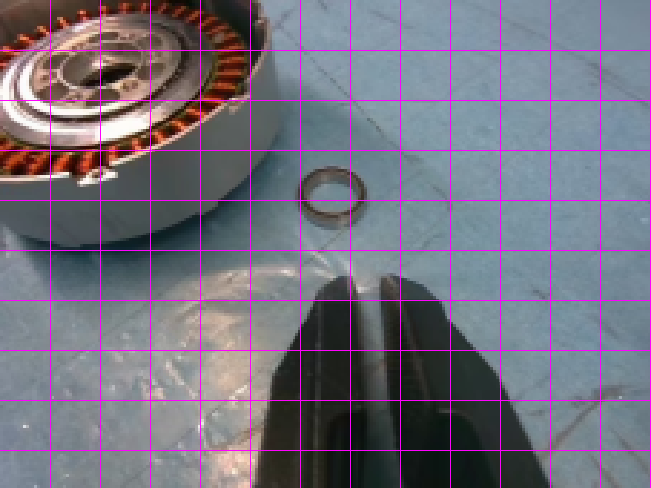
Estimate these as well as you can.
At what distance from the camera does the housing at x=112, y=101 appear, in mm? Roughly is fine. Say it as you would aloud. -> one hundred twelve millimetres
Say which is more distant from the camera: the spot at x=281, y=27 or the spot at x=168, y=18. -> the spot at x=281, y=27
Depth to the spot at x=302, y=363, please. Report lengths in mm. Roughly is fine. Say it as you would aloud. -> sixty-eight millimetres
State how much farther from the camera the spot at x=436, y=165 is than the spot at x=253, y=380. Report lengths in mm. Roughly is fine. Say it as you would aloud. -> thirty-four millimetres
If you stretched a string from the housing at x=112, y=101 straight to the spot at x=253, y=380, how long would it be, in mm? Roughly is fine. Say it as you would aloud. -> eighty-six millimetres
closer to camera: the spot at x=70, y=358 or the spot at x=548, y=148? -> the spot at x=70, y=358
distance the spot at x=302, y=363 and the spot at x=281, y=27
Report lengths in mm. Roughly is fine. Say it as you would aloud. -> one hundred fifty-six millimetres
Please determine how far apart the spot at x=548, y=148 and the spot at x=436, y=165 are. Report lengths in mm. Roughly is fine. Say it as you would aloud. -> forty millimetres
